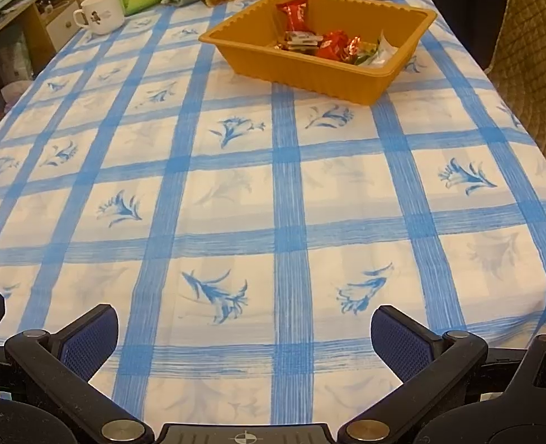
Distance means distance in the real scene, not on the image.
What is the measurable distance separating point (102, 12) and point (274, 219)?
27.25 inches

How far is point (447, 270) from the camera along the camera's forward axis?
0.32m

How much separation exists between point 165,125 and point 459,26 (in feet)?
3.59

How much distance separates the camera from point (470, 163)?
40.0 cm

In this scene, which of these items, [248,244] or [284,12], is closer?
[248,244]

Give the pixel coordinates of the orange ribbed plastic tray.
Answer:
(380, 69)

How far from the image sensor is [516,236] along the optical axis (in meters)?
0.33

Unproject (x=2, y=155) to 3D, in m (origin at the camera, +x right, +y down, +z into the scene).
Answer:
(-0.417, -0.102, 0.545)

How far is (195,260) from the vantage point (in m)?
0.37

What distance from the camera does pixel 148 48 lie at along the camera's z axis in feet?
2.30

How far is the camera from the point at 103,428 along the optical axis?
0.06 meters

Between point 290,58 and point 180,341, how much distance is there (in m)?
0.34

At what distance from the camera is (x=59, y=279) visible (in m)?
0.37

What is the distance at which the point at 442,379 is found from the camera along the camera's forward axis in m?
0.07

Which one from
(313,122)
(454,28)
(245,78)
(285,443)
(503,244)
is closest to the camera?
(285,443)

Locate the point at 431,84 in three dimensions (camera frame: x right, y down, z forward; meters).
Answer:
(0.208, -0.176, 0.496)

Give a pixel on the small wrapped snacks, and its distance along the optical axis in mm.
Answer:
(330, 44), 535 mm

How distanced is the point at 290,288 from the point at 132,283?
0.14 m

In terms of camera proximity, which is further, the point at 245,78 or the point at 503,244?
the point at 245,78
